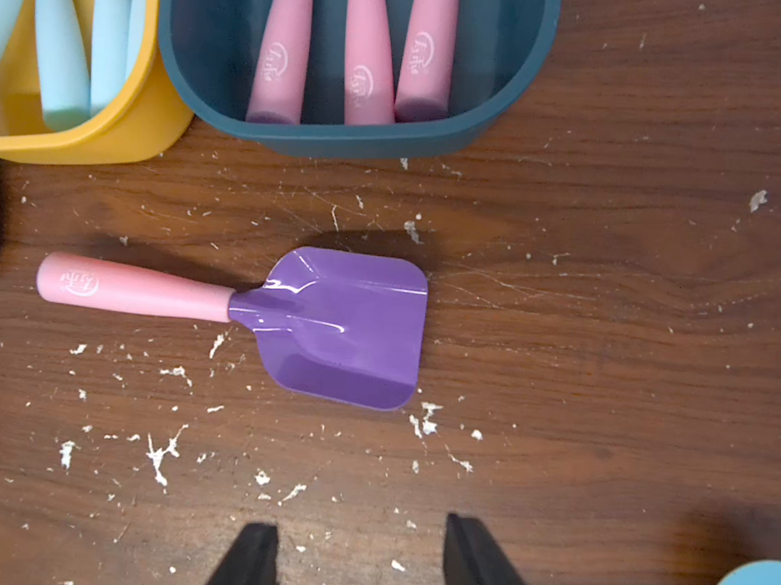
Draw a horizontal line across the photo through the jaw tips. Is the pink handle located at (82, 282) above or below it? above
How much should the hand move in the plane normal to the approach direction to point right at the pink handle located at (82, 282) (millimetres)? left by 142 mm / down by 28 mm
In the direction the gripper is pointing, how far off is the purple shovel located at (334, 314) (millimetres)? 149 mm
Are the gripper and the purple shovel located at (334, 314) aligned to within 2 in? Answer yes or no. yes
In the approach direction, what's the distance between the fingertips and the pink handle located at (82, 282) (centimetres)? 16.4 cm
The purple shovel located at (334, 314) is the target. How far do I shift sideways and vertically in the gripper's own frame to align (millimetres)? left by 7 mm / down by 38 mm
